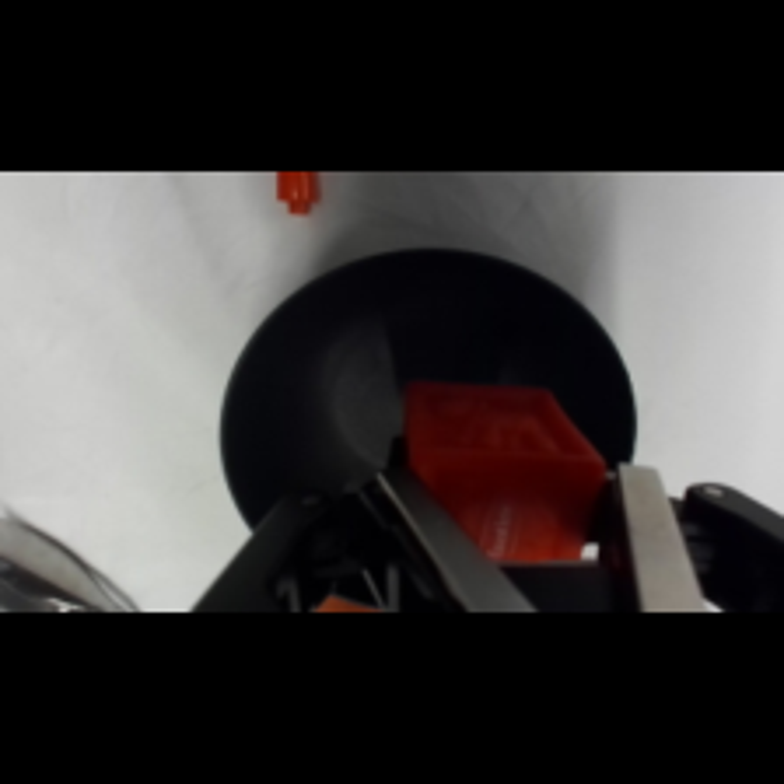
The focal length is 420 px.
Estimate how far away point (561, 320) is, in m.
0.17
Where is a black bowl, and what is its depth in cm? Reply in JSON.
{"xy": [313, 404], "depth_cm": 22.7}
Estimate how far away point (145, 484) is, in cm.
25.6
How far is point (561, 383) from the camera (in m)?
0.20
